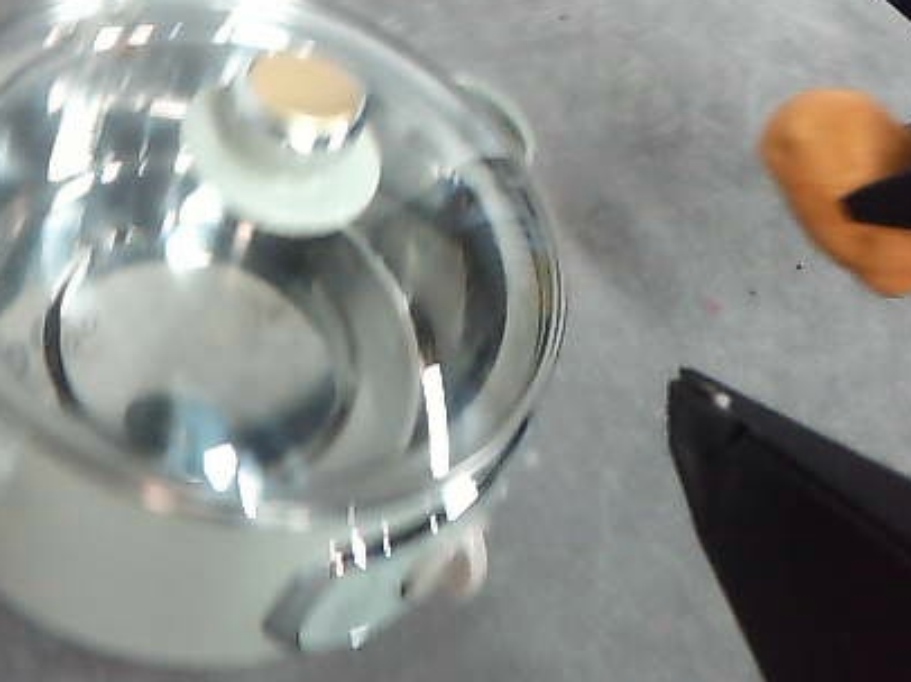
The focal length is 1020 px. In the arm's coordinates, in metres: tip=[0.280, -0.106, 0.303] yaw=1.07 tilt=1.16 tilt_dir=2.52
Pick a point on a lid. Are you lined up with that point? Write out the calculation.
Lid: at (225, 245)
Spot straight below the gripper: below the picture
Gap right in the picture ≈ 0.020 m
Gap up in the picture ≈ 0.264 m
Picture right, in the arm's axes = (cos(yaw), sin(yaw)) = (cos(1.07), sin(1.07)) = (0.480, 0.877)
Picture up, in the arm's axes = (-sin(yaw), cos(yaw)) = (-0.877, 0.480)
Move = gap right × picture right + gap up × picture up = 0.020 × (0.480, 0.877) + 0.264 × (-0.877, 0.480) = (-0.222, 0.144) m
Goal = tip + move = (0.280, -0.106) + (-0.222, 0.144) = (0.058, 0.038) m
Length of the move = √((-0.222)² + 0.144²) = 0.265 m
Lined up (within 0.02 m)? 0.265 ≥ 0.02, so no
